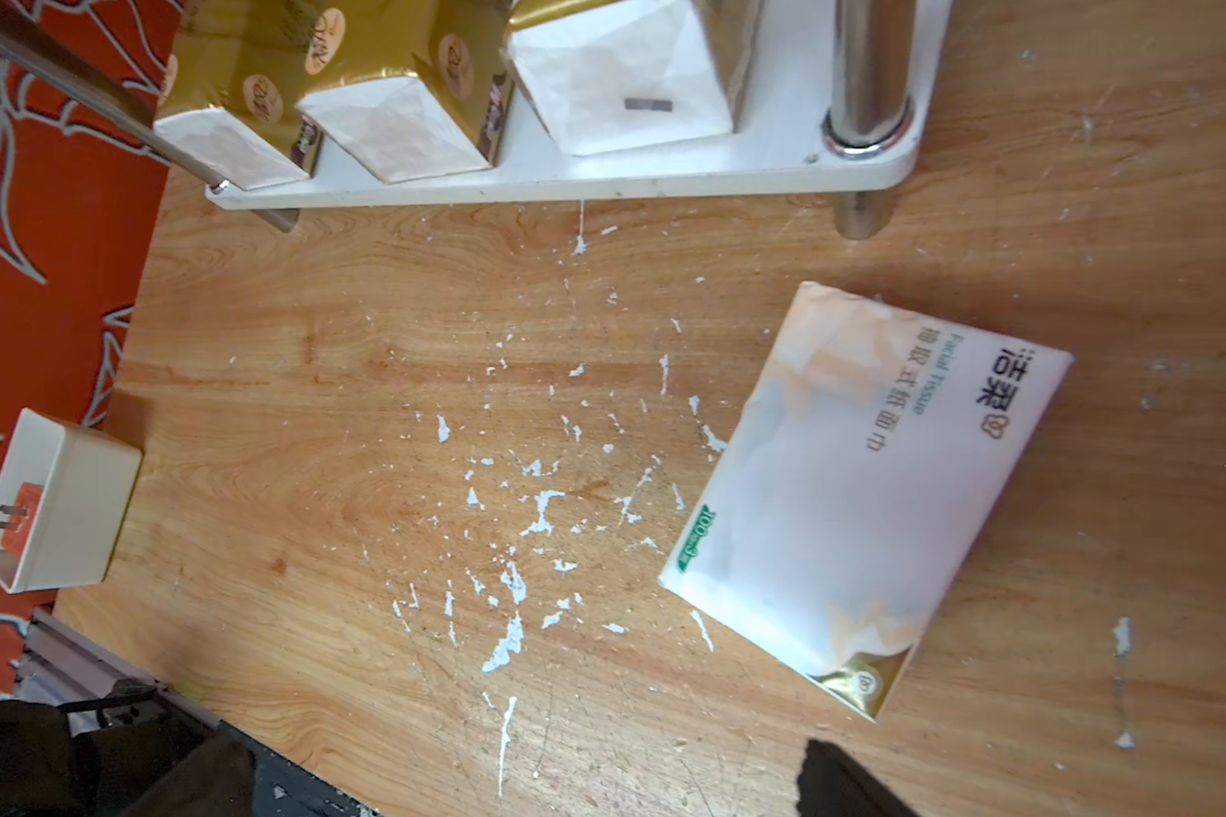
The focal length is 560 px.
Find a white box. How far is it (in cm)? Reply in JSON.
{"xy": [82, 467], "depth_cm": 52.0}
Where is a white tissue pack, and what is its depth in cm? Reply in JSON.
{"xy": [897, 402], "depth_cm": 20.2}
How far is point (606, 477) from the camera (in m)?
0.314
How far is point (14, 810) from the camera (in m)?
0.332
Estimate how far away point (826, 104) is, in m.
0.227
